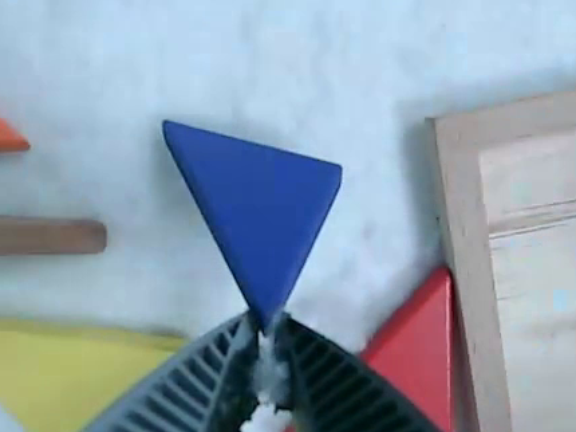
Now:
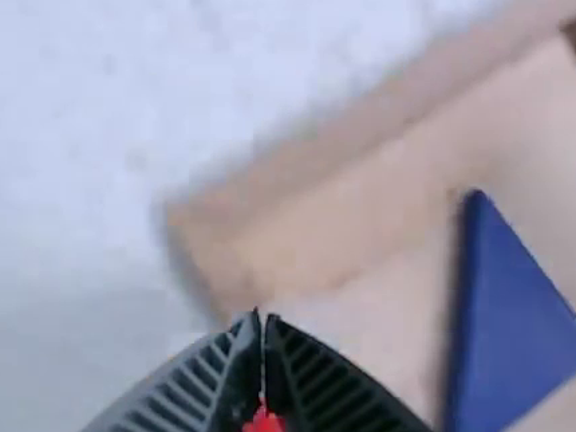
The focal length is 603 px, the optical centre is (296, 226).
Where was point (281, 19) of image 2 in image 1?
out of view
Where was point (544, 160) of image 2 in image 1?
out of view
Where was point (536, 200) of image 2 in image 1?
out of view
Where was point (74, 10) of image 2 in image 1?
out of view
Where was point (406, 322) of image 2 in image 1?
out of view
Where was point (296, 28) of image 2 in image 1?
out of view
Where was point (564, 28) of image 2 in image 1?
out of view
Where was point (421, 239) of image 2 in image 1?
out of view
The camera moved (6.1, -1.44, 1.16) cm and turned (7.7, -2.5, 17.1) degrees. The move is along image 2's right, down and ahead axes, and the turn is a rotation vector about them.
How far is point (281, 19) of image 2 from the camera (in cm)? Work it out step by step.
In image 1: out of view, so can't triangulate
Depth ≈ 14.6 cm
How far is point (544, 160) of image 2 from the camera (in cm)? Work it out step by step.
In image 1: out of view, so can't triangulate
Depth ≈ 14.6 cm
